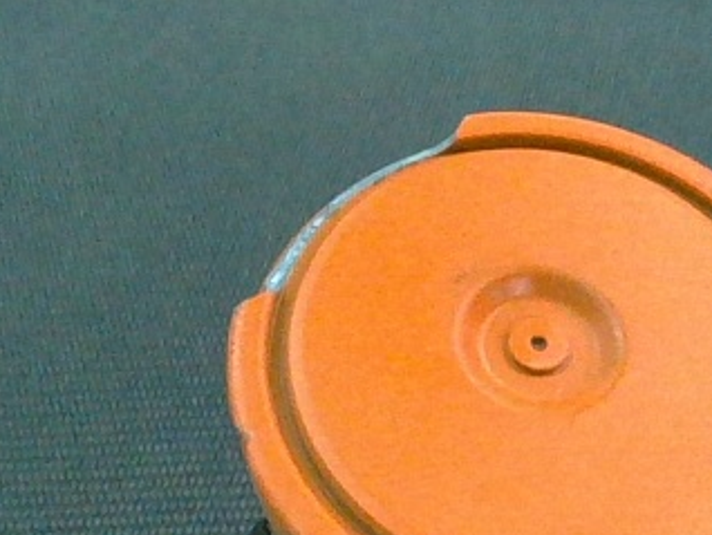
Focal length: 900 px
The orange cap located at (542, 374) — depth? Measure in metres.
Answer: 0.064
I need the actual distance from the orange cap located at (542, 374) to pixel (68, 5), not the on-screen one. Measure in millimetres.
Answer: 256
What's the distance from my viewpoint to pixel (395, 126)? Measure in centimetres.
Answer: 23.7
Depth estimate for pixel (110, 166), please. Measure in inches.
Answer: 9.1
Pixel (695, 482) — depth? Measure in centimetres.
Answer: 5.9
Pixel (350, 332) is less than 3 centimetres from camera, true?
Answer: No.
